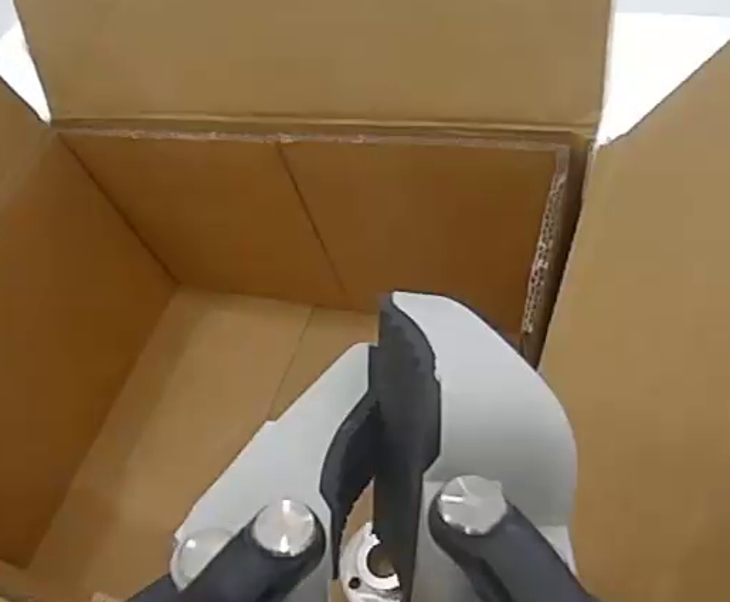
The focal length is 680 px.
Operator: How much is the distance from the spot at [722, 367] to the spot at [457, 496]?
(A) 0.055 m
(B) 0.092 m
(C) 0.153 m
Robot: B
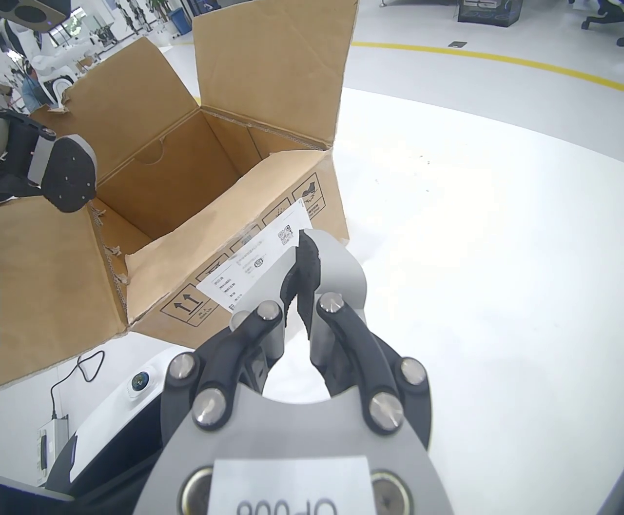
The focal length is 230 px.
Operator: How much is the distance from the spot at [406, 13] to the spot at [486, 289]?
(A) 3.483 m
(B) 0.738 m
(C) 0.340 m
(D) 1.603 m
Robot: A
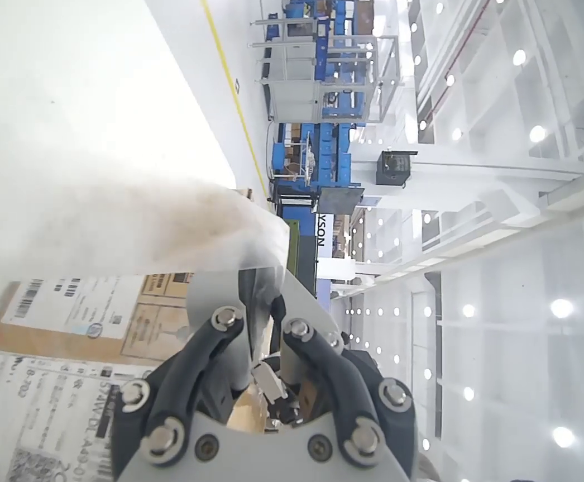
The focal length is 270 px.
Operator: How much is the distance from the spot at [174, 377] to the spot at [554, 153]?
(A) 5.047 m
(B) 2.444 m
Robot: A
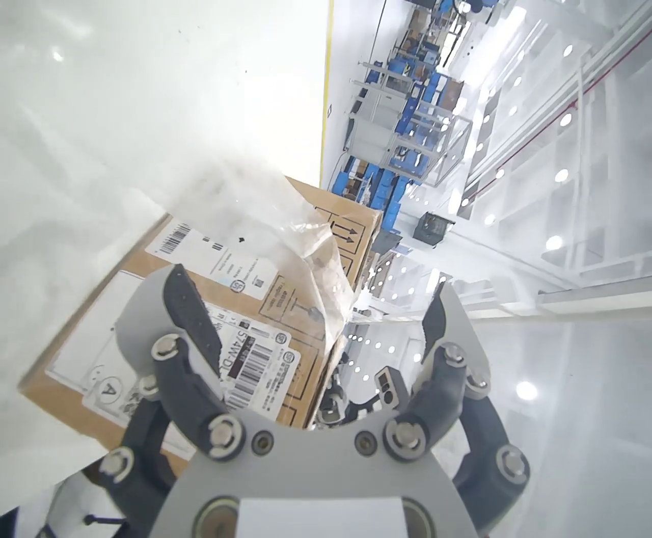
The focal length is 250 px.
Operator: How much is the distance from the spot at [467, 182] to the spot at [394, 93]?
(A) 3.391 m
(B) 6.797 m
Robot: A
